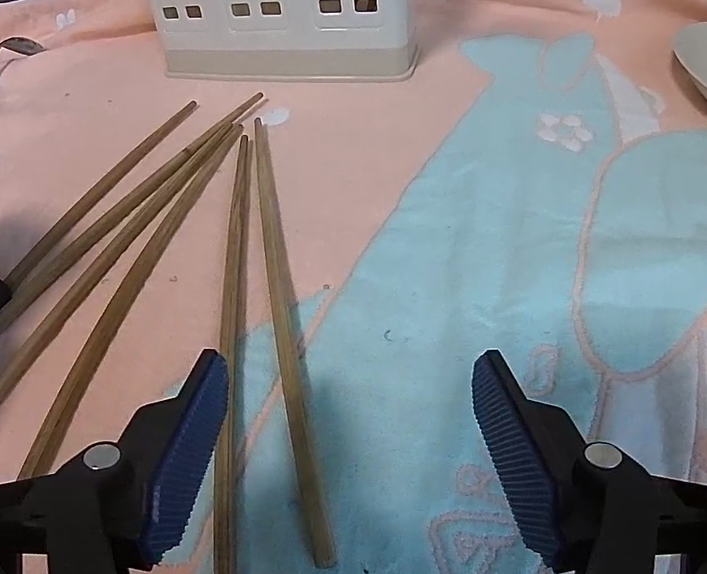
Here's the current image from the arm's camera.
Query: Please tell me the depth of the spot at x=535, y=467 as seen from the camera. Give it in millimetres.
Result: 79
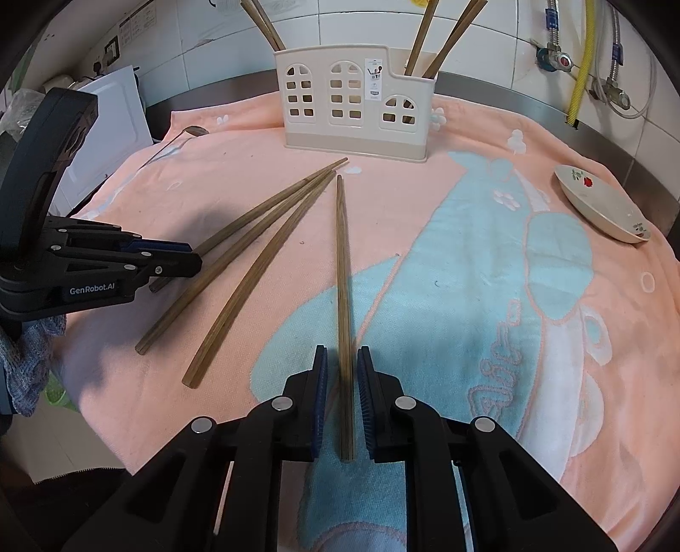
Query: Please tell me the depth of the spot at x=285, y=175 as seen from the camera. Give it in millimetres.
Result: 259
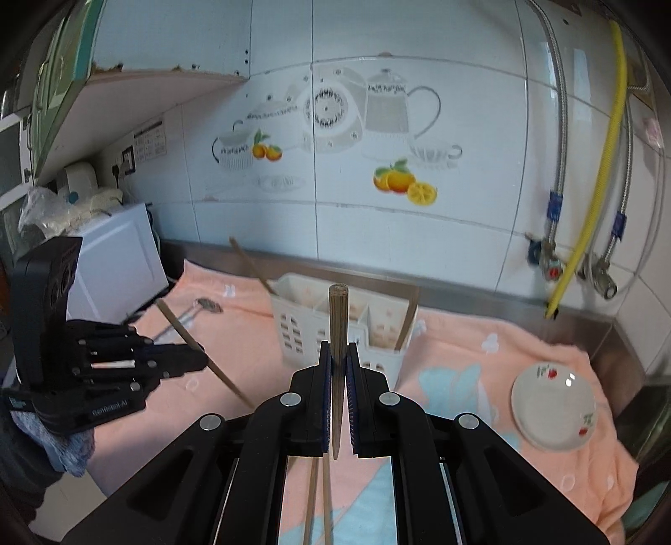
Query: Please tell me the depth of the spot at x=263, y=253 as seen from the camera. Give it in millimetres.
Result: 515
